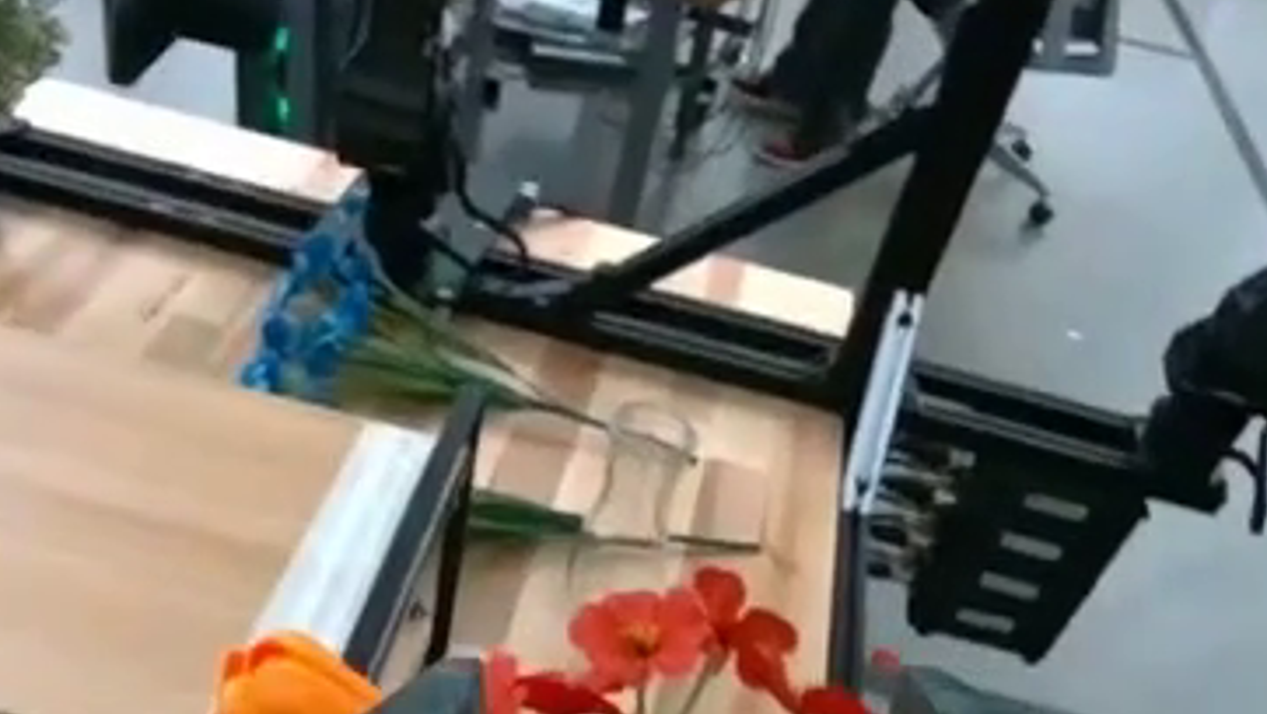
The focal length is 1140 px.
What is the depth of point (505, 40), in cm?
253.4
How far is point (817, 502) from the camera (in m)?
0.771
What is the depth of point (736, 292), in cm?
92.4
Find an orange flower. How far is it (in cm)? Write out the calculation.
Pixel: (642, 628)
Opposite edges: (581, 650), (703, 620)
Span in the image = √((703 − 581)² + (650 − 620)²) = 126 px
Real span ≈ 3.0 cm
Distance = focal length × real span / span in the image = 1140 × 3.0 / 126 = 27.1 cm
